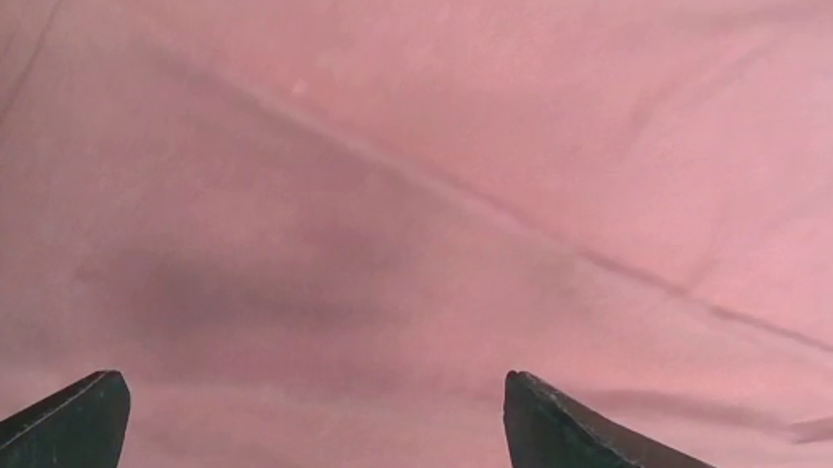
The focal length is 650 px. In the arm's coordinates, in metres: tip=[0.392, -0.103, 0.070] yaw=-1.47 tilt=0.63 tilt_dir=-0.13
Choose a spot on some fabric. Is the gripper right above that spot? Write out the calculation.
Fabric: at (307, 150)
Where the gripper would land: (289, 315)
Gap right in the image ≈ 0.005 m
Gap up in the image ≈ 0.051 m
Image right, in the arm's axes = (cos(yaw), sin(yaw)) = (cos(-1.47), sin(-1.47)) = (0.101, -0.995)
Image up, in the arm's axes = (-sin(yaw), cos(yaw)) = (0.995, 0.101)
Move = gap right × image right + gap up × image up = 0.005 × (0.101, -0.995) + 0.051 × (0.995, 0.101) = (0.051, 0.000) m
Goal = tip + move = (0.392, -0.103) + (0.051, 0.000) = (0.443, -0.103) m
Distance to move = √(0.051² + 0.000²) = 0.051 m
Lined up (within 0.02 m)? 0.051 ≥ 0.02, so no
